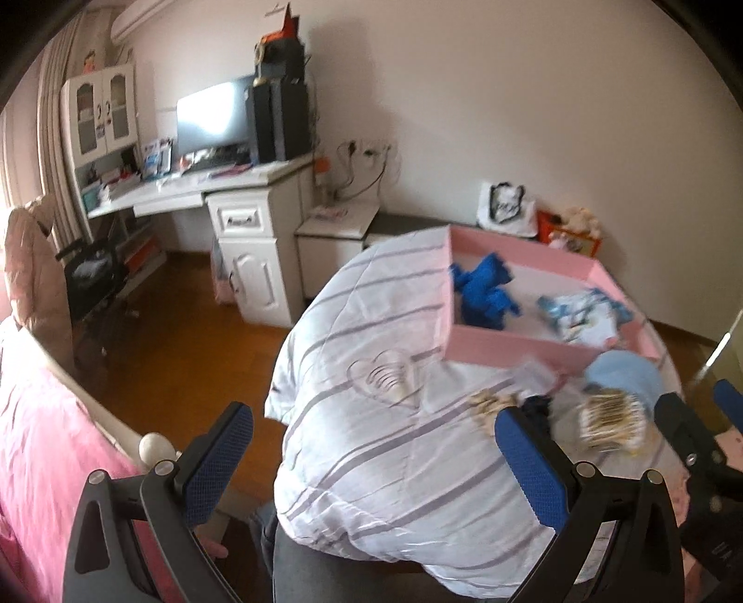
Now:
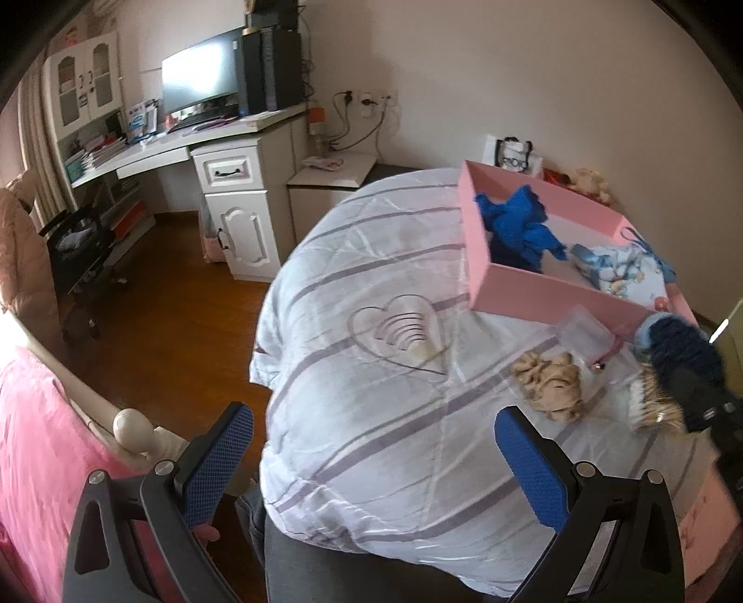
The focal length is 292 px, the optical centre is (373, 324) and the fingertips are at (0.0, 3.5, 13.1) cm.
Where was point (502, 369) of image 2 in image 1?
[462, 404]
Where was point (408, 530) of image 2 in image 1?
[388, 520]
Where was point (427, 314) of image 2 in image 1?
[406, 364]
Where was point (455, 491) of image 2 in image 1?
[422, 489]
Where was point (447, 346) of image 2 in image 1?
[420, 387]
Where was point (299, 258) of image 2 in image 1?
[309, 318]
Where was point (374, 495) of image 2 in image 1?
[363, 493]
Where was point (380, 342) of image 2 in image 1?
[370, 385]
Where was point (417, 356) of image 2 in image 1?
[396, 395]
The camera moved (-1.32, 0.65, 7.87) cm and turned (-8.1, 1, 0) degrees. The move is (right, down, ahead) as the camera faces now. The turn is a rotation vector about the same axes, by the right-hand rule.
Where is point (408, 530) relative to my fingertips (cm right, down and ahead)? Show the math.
Same point in image 1: (388, 520)
Lens distortion: noticeable, but triangulation still works here
With the camera's turn undone = (388, 520) rotated by (8.1, -1, 0) degrees = (382, 465)
Parallax in y = 465 − 530 = -65 px
Pixels from centre = 465 − 324 = 141 px
Depth = (focal length × move down − pixels from centre × move ahead) / parallax = (292 × 0.65 − 141 × 7.87) / (-65) = (189.8 − 1109.67) / (-65) = -919.87 / (-65) = 14.2 cm
Right of the camera ≈ 2.1 cm
Down from the camera ≈ 12.5 cm
Offset = (right, down, depth) − fingertips = (2.1, 12.5, 14.2) − (0.0, 3.5, 13.1) = (2.1, 9.0, 1.1) cm
If I closed now, would that point be between the fingertips? no
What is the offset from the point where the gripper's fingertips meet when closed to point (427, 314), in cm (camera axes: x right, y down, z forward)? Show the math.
Same point in image 1: (406, 364)
Lens distortion: small
With the camera's turn undone = (406, 364) rotated by (8.1, -1, 0) degrees = (401, 322)
Parallax in x = 401 − 427 = -26 px
Pixels from centre = 401 − 373 = 28 px
Depth = (focal length × move right − pixels from centre × move ahead) / parallax = (292 × (-1.32) − 28 × 7.87) / (-26) = (-385.44 − 220.36) / (-26) = -605.8 / (-26) = 23.3 cm
Right of the camera = (x − centre x) × depth / focal length = (427 − 373) × 23.3 / 292 = 4.3 cm
Down from the camera = (y − centre y) × depth / focal length = (314 − 324) × 23.3 / 292 = -0.8 cm
Offset = (right, down, depth) − fingertips = (4.3, -0.8, 23.3) − (0.0, 3.5, 13.1) = (4.3, -4.3, 10.2) cm
If I closed now, would that point be between the fingertips? no
